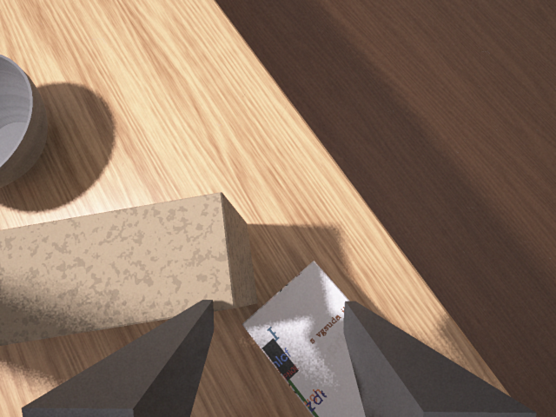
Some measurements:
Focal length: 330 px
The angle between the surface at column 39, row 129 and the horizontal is 70°.
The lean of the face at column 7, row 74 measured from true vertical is 25°.
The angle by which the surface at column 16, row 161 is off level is 79°.
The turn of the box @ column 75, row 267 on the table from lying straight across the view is 9°.
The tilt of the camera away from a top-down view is 15°.
